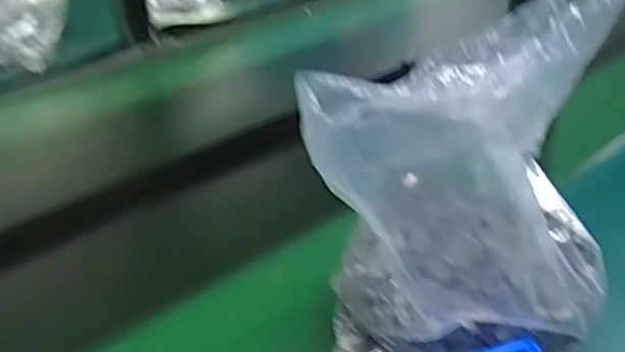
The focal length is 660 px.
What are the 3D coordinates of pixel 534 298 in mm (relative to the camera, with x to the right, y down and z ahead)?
(152, 83, 425)

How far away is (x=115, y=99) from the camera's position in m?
1.105

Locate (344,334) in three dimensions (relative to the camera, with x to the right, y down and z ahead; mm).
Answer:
(26, 122, 500)

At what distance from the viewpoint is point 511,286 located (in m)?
0.431

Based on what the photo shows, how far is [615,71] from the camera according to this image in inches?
39.99

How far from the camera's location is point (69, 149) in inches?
44.30

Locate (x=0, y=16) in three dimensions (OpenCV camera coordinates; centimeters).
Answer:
(-41.7, -21.2, 100.1)

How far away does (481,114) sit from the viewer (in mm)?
424

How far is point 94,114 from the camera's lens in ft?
3.633

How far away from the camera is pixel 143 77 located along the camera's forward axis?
1.090 metres

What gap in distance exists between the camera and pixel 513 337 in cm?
43.1

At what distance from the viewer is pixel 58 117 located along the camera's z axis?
1.072m
